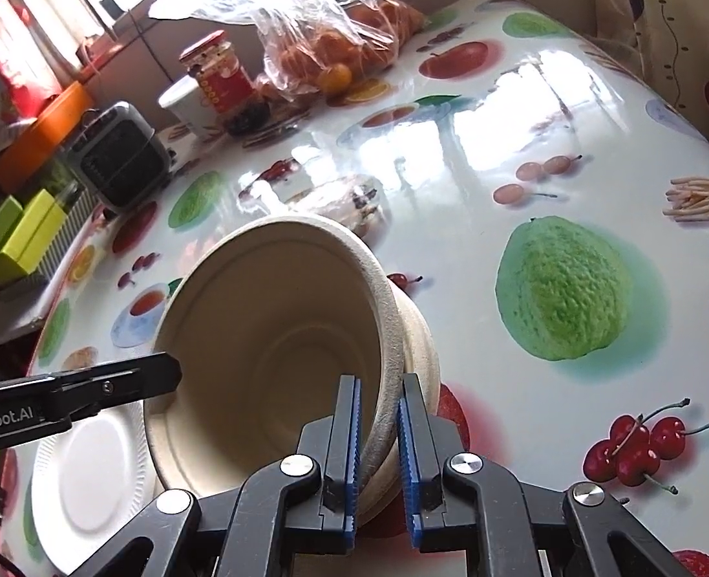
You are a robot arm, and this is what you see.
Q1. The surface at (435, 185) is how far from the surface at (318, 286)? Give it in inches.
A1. 5.6

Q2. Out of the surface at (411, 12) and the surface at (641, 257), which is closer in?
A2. surface at (641, 257)

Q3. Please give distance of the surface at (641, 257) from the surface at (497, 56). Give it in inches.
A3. 11.0

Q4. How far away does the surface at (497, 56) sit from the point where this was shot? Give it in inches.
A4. 13.4

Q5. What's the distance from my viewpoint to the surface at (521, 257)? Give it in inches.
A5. 8.2

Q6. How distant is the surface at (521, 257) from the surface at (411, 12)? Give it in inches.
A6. 16.8

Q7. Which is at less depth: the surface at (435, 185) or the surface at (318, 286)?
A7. surface at (318, 286)

